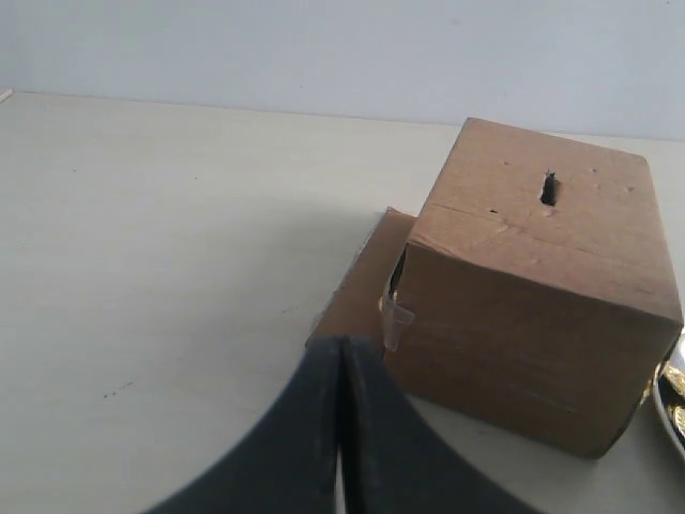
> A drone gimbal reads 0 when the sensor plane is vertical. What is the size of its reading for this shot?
38°
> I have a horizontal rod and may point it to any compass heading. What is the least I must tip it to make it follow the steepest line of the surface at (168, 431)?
0°
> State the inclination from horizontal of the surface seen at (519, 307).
84°
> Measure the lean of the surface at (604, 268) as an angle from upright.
89°
